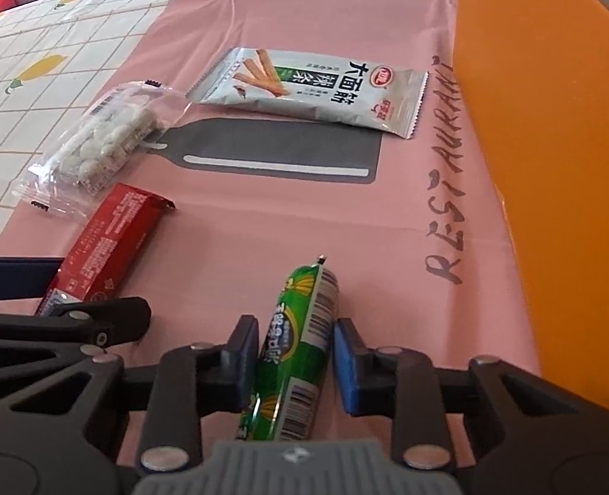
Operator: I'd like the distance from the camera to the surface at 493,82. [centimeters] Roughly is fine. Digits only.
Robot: 19
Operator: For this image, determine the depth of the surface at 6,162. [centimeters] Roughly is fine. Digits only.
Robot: 27
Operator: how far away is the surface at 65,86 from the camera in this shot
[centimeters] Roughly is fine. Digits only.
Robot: 31
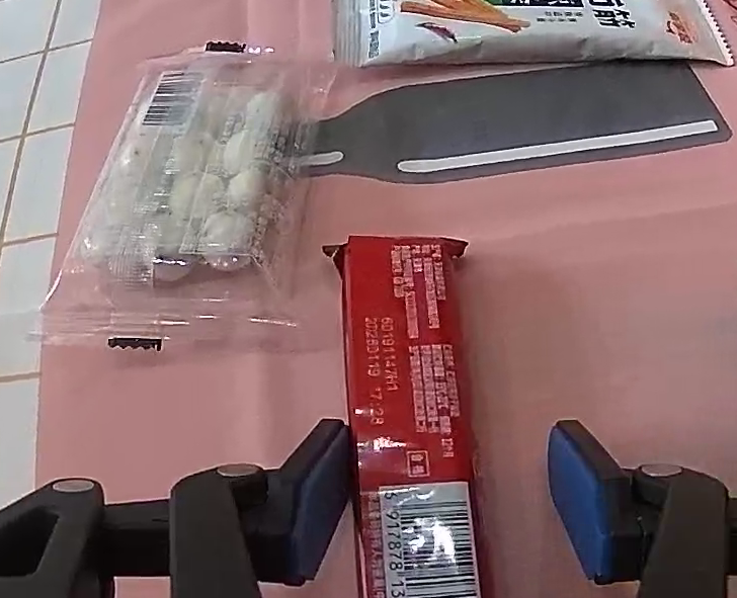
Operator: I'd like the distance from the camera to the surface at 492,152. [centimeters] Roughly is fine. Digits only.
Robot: 22
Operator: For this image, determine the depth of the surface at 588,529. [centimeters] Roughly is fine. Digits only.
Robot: 11
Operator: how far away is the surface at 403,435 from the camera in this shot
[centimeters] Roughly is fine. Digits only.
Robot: 15
